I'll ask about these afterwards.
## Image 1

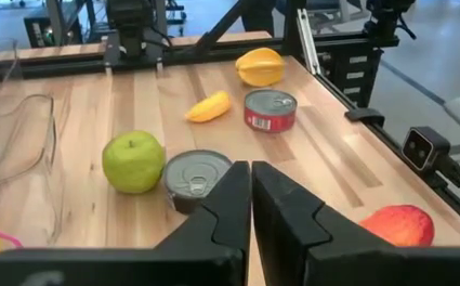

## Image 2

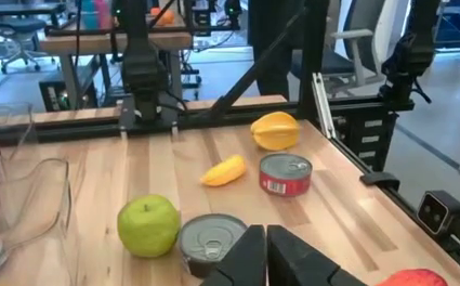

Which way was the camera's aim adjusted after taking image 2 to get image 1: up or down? Down
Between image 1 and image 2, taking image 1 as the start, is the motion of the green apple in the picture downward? Yes
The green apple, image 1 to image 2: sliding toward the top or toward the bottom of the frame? Toward the bottom
